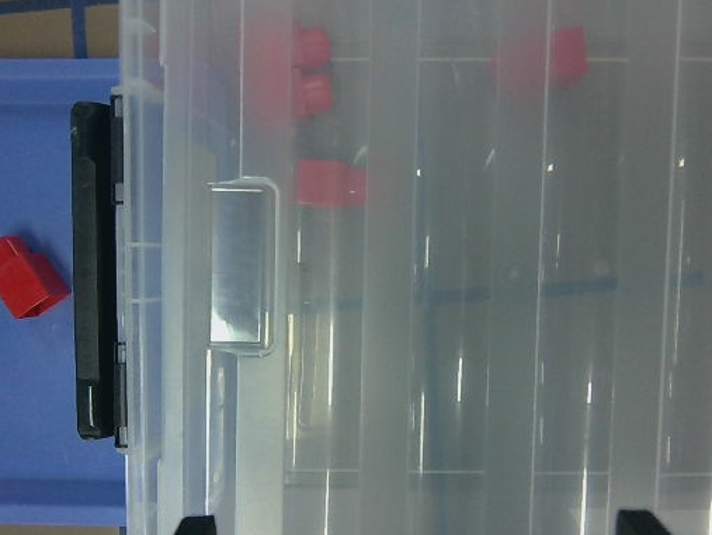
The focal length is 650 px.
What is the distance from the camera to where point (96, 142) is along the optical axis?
0.34 meters

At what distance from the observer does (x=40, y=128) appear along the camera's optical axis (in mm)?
486

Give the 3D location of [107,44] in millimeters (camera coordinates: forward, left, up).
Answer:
(486, 182, 164)

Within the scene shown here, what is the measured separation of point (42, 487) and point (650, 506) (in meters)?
0.42

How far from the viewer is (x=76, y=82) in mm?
464

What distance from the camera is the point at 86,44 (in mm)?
485

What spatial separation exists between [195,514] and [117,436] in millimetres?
57

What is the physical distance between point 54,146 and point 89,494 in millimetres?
258

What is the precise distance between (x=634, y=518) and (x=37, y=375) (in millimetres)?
464

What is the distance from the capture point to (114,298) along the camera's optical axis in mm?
347

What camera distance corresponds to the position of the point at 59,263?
1.601 feet

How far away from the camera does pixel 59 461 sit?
0.49m

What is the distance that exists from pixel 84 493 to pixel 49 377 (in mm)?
91

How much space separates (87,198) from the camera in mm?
340

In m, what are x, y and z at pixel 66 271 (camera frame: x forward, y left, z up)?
(0.488, 0.216, -0.003)

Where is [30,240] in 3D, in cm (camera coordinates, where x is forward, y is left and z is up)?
(48.8, 24.3, 2.0)

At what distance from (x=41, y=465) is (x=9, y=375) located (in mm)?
72

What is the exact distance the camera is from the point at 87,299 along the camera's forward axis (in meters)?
0.34
